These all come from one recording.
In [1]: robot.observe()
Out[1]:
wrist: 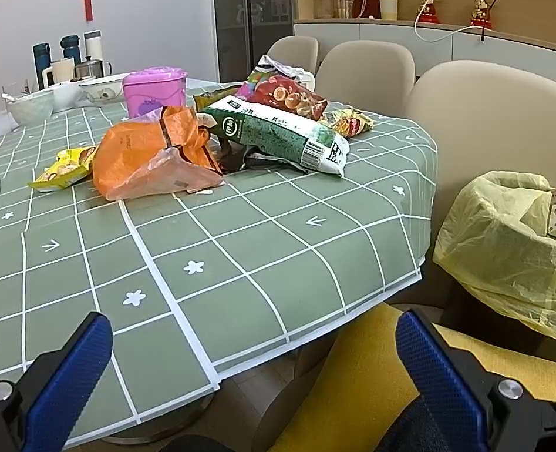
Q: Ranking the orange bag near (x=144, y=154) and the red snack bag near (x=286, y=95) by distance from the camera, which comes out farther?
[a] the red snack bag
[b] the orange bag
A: a
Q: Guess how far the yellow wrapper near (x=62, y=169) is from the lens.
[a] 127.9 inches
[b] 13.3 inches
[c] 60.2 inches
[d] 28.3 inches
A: b
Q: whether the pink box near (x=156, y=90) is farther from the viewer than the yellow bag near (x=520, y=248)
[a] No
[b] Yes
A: b
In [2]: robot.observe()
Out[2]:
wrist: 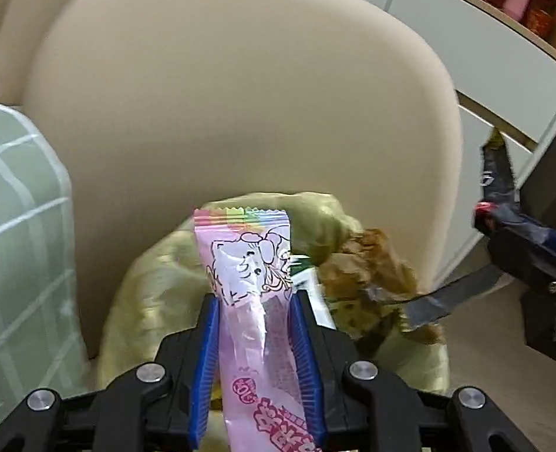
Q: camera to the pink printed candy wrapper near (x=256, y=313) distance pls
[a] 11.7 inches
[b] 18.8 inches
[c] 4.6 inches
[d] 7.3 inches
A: c
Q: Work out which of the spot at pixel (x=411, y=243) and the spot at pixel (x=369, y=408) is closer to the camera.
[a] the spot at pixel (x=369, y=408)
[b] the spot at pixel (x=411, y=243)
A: a
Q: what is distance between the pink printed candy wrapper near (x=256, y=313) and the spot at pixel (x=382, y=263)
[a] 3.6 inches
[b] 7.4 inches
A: b
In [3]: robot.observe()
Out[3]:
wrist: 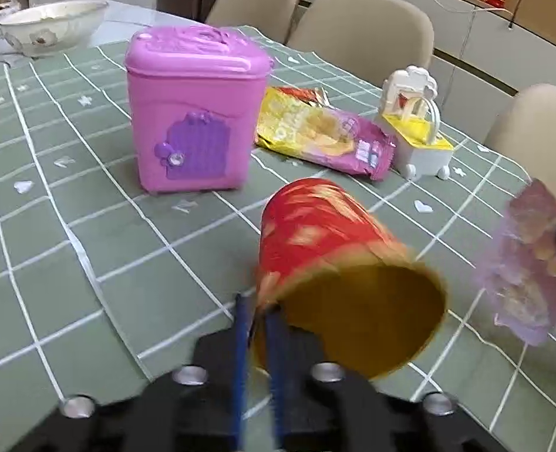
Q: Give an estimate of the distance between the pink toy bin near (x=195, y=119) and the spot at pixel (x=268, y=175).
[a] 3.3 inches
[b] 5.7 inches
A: a
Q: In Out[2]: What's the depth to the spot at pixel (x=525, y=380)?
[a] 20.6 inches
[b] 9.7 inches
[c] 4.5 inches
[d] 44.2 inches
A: d
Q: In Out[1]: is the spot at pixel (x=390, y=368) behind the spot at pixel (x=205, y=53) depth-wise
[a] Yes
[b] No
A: b
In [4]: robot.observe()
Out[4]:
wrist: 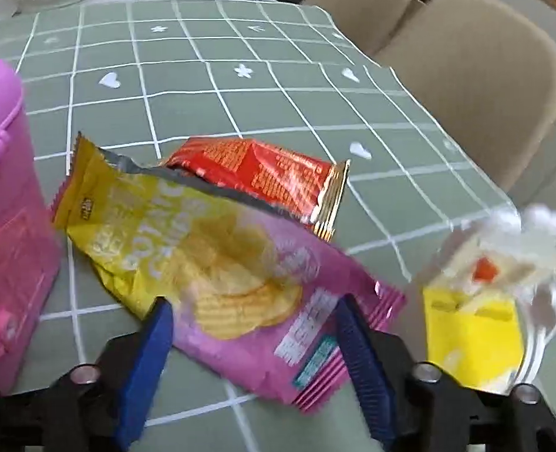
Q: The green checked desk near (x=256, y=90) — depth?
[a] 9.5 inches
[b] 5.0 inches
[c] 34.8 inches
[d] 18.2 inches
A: a
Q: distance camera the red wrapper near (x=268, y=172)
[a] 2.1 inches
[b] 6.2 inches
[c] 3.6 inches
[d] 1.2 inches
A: b
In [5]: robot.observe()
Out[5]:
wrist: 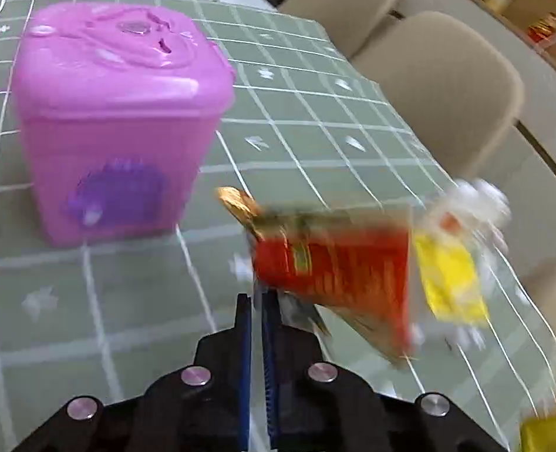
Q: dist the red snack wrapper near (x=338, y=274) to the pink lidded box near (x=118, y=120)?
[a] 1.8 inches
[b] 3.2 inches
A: b
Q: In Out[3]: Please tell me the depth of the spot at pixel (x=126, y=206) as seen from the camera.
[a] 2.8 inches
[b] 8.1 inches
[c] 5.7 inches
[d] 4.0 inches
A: b
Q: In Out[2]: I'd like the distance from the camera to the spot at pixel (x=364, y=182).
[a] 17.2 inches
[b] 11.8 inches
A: b
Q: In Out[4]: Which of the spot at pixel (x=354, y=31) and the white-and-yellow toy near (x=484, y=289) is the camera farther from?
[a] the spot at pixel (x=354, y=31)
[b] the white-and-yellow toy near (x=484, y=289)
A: a
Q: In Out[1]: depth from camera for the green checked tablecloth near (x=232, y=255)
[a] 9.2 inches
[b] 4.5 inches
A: a
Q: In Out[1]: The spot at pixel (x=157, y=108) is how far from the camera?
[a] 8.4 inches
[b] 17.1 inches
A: b
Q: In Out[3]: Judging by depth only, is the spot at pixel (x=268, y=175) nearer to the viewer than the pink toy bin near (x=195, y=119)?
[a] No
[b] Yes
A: a
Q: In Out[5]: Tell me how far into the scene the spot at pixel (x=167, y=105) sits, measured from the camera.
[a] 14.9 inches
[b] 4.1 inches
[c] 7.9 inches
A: b
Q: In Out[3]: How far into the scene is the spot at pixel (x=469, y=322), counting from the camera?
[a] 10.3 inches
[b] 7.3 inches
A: b
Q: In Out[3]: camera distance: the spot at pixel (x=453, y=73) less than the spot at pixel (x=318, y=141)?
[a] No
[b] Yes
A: a
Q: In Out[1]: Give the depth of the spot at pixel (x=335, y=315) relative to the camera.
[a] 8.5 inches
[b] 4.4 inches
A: a
